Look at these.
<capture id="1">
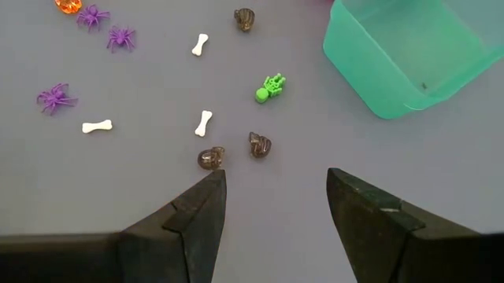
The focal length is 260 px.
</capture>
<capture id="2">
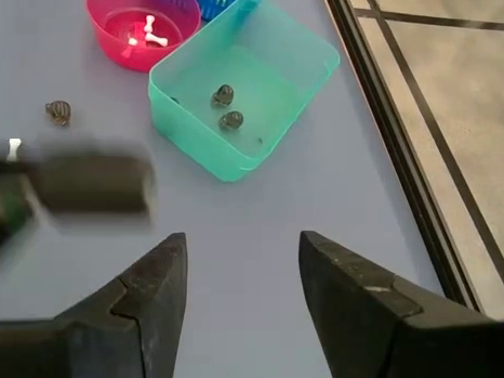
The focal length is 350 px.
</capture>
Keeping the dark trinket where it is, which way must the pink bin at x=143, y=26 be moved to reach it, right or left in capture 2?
left
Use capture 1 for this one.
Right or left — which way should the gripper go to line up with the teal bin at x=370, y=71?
right
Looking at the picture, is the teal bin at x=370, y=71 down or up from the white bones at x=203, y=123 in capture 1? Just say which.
up
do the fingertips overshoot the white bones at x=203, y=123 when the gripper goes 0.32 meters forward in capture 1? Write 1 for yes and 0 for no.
1
